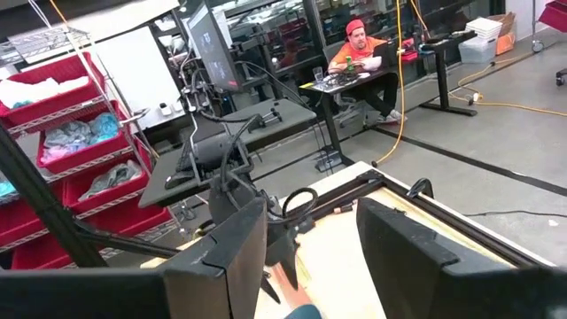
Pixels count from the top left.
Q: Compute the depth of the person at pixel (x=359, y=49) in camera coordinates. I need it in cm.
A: 273.9 centimeters
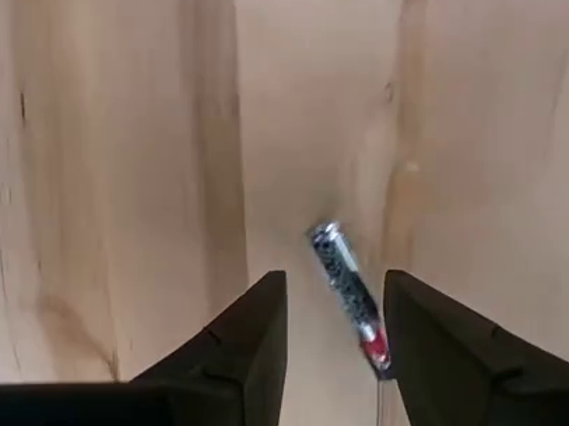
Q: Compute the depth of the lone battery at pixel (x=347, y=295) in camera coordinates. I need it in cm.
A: 11.6 centimeters
